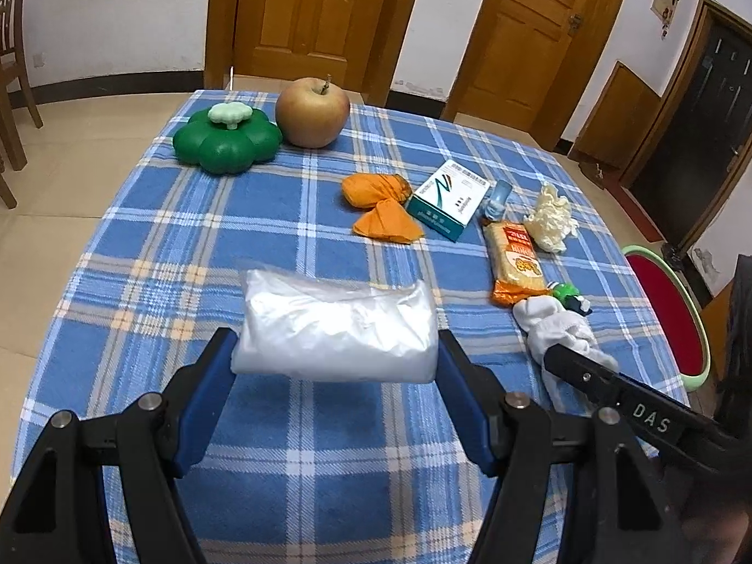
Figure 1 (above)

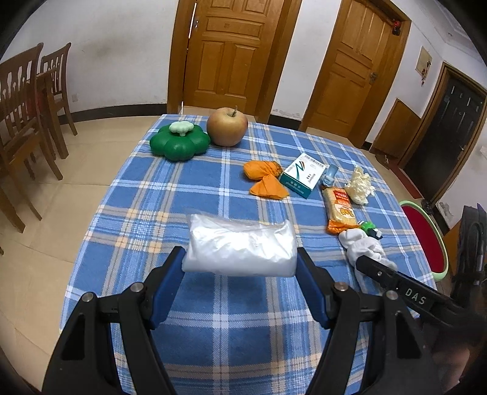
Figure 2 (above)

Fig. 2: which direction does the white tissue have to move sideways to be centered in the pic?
left
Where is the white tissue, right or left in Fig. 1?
right
